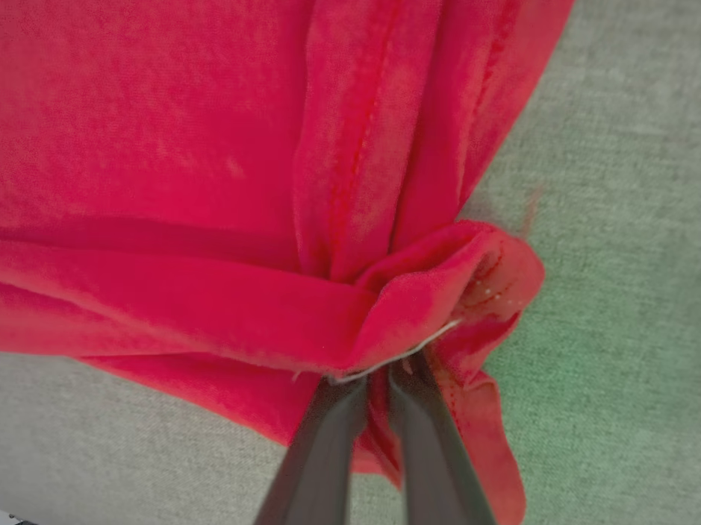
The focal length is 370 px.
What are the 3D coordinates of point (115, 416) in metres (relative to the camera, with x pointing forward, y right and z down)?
(0.117, -0.073, 0.048)

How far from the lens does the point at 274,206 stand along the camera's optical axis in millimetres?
79

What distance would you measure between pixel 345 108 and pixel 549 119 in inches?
1.47

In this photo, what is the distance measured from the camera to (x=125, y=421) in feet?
0.383

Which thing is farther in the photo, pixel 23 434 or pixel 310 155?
pixel 23 434

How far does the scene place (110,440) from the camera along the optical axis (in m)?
0.122

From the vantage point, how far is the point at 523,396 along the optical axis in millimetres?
87

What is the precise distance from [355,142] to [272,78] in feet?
0.069

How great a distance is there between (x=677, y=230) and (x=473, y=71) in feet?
0.164

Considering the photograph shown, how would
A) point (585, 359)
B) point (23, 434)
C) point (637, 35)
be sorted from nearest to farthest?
1. point (637, 35)
2. point (585, 359)
3. point (23, 434)

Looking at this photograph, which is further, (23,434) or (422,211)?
(23,434)

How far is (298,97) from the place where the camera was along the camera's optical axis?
71 mm

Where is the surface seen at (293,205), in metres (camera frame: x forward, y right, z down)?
(0.075, -0.011, -0.011)

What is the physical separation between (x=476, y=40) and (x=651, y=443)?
99 millimetres

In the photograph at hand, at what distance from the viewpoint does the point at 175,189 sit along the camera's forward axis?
8.2 cm

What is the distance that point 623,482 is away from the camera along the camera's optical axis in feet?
0.286

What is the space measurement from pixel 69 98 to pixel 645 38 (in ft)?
0.371

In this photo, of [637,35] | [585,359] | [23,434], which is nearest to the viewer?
[637,35]

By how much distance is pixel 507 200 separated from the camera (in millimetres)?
73

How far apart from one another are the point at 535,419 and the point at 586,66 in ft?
0.257

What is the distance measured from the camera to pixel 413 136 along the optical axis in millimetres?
67

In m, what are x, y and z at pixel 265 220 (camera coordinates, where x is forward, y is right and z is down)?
(0.081, -0.018, -0.009)

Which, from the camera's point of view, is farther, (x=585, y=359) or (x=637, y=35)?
(x=585, y=359)
